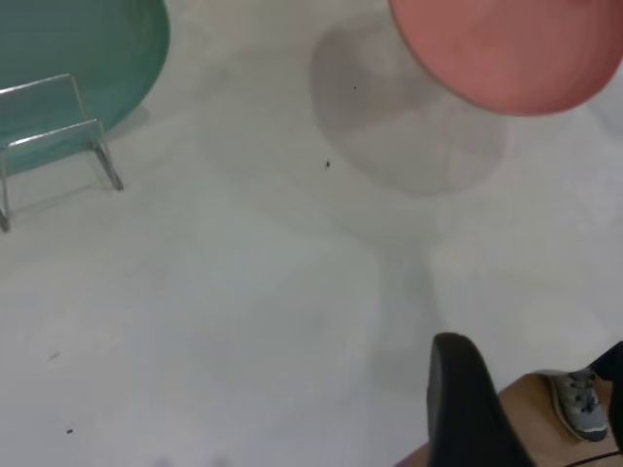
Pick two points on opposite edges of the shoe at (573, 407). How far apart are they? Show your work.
Physical size ≈ 10.7 cm
Opposite edges: (557, 412), (599, 400)
Apparent size = √((599 - 557)² + (412 - 400)²) = 44 px
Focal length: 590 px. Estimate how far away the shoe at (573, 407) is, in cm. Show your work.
Distance from the camera = focal length · physical size / apparent size = 590 · 10.7 / 44 = 143.5 cm
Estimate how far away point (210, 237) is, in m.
0.47
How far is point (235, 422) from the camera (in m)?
0.42
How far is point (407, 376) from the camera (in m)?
0.48
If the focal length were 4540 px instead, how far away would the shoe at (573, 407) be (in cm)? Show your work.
Distance from the camera = focal length · physical size / apparent size = 4540 · 10.7 / 44 = 1104.0 cm
